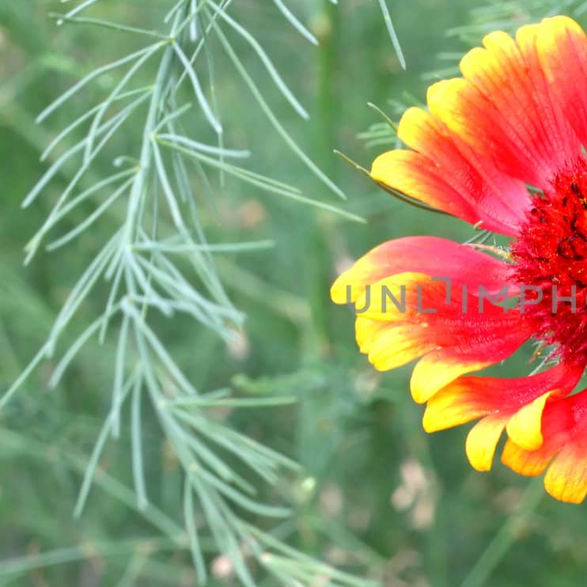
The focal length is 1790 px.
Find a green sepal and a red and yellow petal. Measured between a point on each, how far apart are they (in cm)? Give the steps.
Green sepal: at (388, 187), depth ≈ 20.9 cm
Red and yellow petal: at (430, 311), depth ≈ 21.5 cm
Offset in the image plane ≈ 1.5 cm
Depth offset = 21.5 − 20.9 = 0.6 cm
Distance = √(offset in the image plane² + depth offset²) = √(1.5² + 0.6²) = 1.6 cm
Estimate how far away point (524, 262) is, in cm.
23.0
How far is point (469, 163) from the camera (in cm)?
22.7
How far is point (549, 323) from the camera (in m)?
0.221
